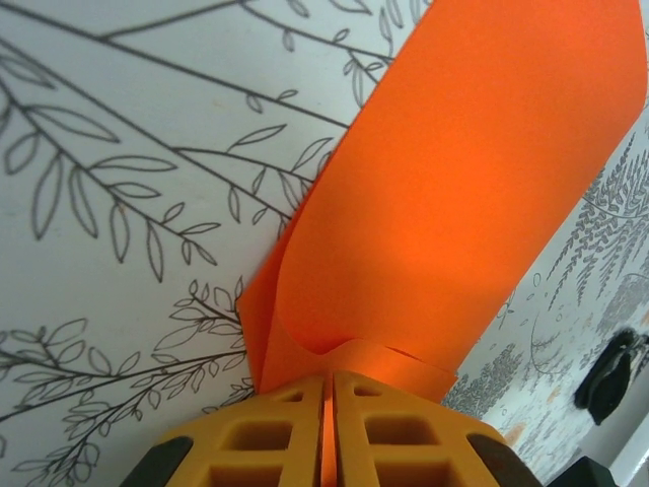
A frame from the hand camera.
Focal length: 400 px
Q: Ranking point <145, 448> and point <589, 17> by distance from the camera, which comes out farther? Reply in plain English.
A: In this photo, of point <145, 448> and point <589, 17>, the more distant one is point <589, 17>.
Q: Find the distance between the folded orange paper at <456, 203> and the camera. (in centimeters) Reply in plain English.
A: Relative to the camera, the folded orange paper at <456, 203> sits at a depth of 9.4 centimetres.
Q: For this image, determine the depth of point <130, 414>. (in centimeters) Reply in plain English.
A: The photo places point <130, 414> at a depth of 6.5 centimetres.
